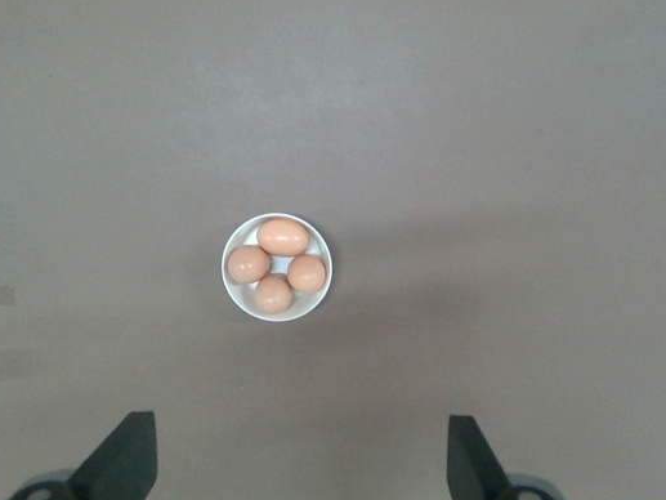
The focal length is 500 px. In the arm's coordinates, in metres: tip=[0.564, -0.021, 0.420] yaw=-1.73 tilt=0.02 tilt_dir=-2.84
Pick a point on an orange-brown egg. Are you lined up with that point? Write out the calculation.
Orange-brown egg: at (305, 271)
Spot straight below the gripper: (322, 250)
Error right in the image ≈ -0.018 m
Error up in the image ≈ -0.021 m
Image right, in the arm's axes = (cos(yaw), sin(yaw)) = (cos(-1.73), sin(-1.73)) = (-0.159, -0.987)
Image up, in the arm's axes = (-sin(yaw), cos(yaw)) = (0.987, -0.159)
Move = error right * image right + error up * image up = -0.018 * (-0.159, -0.987) + (-0.021) * (0.987, -0.159) = (-0.018, 0.021) m
New position = tip + move = (0.564, -0.021) + (-0.018, 0.021) = (0.546, 0.000) m
Distance to move = sqrt((-0.018)^2 + 0.021^2) = 0.028 m
Lined up (within 0.02 m)? 0.028 >= 0.02, so no
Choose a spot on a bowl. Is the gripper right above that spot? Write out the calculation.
Bowl: at (242, 294)
Spot straight below the gripper: (322, 250)
Error right in the image ≈ -0.089 m
Error up in the image ≈ -0.049 m
Image right, in the arm's axes = (cos(yaw), sin(yaw)) = (cos(-1.73), sin(-1.73)) = (-0.159, -0.987)
Image up, in the arm's axes = (-sin(yaw), cos(yaw)) = (0.987, -0.159)
Move = error right * image right + error up * image up = -0.089 * (-0.159, -0.987) + (-0.049) * (0.987, -0.159) = (-0.034, 0.096) m
New position = tip + move = (0.564, -0.021) + (-0.034, 0.096) = (0.530, 0.075) m
Distance to move = sqrt((-0.034)^2 + 0.096^2) = 0.102 m
Lined up (within 0.02 m)? 0.102 >= 0.02, so no
